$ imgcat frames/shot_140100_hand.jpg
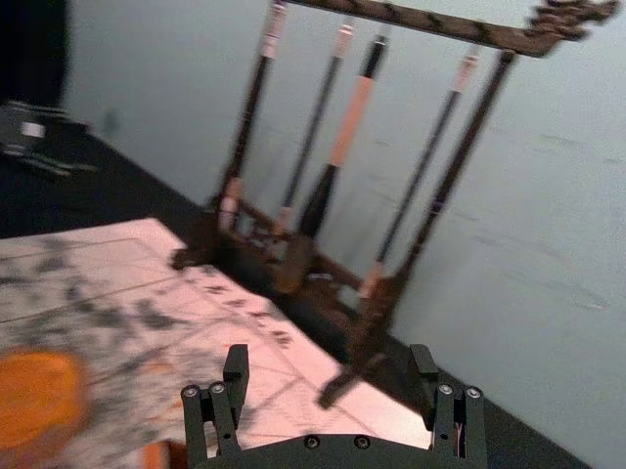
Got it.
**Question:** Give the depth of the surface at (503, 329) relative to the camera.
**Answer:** 16.5 in

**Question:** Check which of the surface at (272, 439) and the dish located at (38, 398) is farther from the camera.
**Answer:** the surface at (272, 439)

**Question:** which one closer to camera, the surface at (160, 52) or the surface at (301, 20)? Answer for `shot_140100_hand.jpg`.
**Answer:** the surface at (301, 20)

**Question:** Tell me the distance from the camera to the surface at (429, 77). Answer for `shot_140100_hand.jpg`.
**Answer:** 17.2 in

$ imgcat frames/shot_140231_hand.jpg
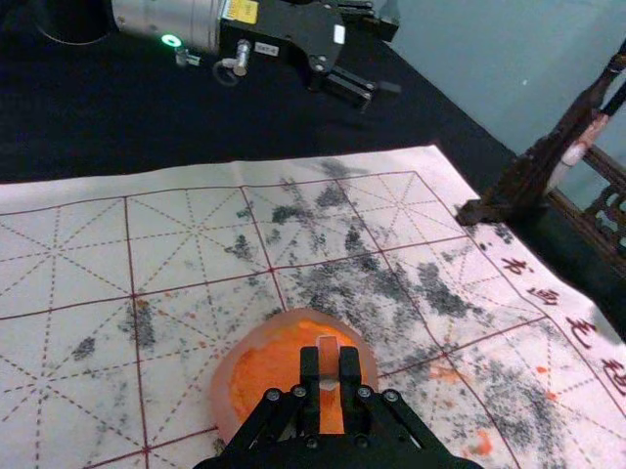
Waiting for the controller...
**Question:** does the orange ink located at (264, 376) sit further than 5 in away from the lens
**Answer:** yes

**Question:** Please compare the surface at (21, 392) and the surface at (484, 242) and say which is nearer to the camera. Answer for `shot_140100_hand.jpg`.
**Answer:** the surface at (21, 392)

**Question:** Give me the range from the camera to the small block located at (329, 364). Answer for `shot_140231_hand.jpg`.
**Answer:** 6.0 in

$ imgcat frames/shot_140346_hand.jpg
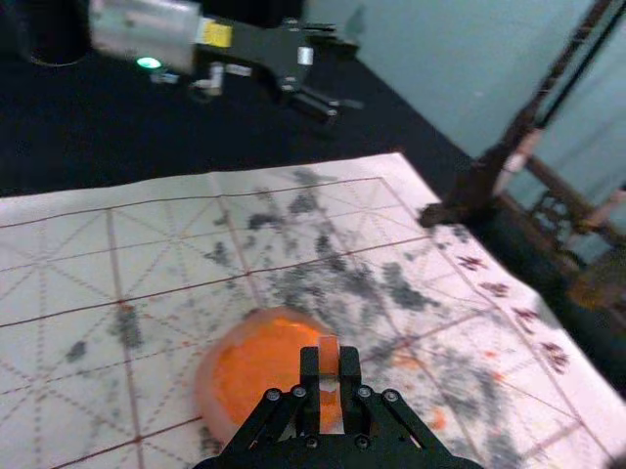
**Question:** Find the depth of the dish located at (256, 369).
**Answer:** 10.0 in

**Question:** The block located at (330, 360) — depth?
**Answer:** 6.0 in

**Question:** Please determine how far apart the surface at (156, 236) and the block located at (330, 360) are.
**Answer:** 9.2 in

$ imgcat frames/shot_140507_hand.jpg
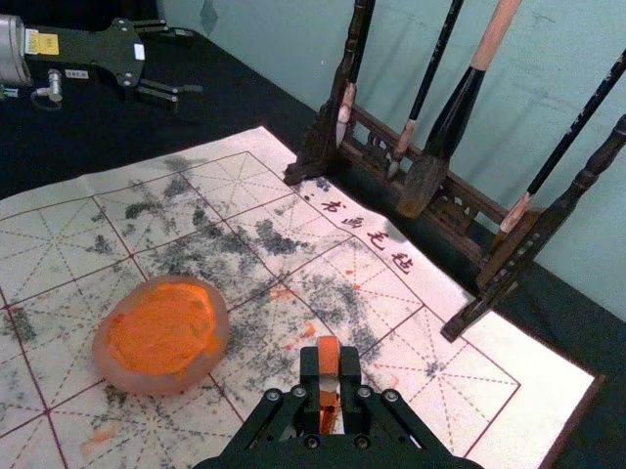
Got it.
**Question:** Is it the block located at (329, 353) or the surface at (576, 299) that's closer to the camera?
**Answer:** the block located at (329, 353)

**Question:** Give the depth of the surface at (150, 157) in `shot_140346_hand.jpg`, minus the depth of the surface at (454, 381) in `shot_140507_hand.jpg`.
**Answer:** 3.6 in

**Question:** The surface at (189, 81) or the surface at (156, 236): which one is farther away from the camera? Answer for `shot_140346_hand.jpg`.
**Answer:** the surface at (189, 81)

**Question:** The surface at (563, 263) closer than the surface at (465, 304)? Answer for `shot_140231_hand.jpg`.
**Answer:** no

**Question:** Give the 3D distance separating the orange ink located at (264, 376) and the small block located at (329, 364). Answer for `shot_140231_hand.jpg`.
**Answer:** 3.5 in

